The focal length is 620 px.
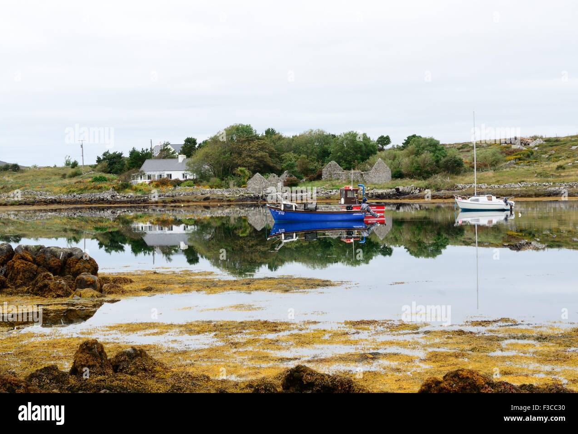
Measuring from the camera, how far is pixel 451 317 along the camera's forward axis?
13.3 m

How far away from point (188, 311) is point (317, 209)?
34.6 metres

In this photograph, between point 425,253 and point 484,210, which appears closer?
point 425,253

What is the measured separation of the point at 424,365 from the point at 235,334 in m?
4.11

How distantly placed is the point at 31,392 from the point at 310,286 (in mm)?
10988

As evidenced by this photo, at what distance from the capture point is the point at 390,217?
49.4 metres

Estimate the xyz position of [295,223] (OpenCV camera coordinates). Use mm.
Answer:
(495, 512, 46029)

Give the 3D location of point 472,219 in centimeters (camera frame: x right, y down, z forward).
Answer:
(1343, 20, 4491)

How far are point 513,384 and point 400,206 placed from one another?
58.7 meters

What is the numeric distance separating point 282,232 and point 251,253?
11510 millimetres

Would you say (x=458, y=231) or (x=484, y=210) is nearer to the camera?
(x=458, y=231)

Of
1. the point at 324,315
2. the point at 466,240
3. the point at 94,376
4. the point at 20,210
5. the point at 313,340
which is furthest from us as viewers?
the point at 20,210

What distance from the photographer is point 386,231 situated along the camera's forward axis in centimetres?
3719

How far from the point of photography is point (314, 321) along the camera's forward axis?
524 inches

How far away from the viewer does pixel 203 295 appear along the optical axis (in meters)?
17.2

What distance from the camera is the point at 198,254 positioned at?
27628 millimetres

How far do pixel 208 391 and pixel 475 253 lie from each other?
18834 mm

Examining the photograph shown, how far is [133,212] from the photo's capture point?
68.5m

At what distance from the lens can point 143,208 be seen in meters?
77.2

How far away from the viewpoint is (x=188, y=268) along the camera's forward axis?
23.2 metres

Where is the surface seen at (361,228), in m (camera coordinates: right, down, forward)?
(4.83, 0.79, 41.17)

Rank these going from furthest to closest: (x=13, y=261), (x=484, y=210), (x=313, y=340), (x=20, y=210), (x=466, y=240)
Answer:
(x=20, y=210) → (x=484, y=210) → (x=466, y=240) → (x=13, y=261) → (x=313, y=340)

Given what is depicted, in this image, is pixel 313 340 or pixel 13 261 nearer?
pixel 313 340
